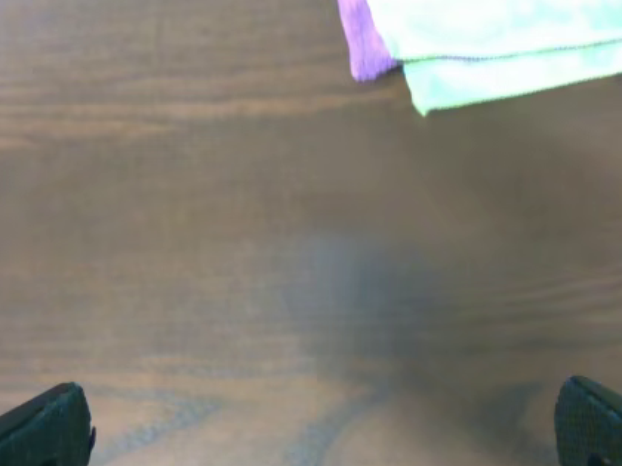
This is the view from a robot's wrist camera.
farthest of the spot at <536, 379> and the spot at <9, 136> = the spot at <9, 136>
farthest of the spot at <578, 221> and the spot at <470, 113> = the spot at <470, 113>
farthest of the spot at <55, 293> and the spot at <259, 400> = the spot at <55, 293>
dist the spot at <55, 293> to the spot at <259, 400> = 13.8 cm
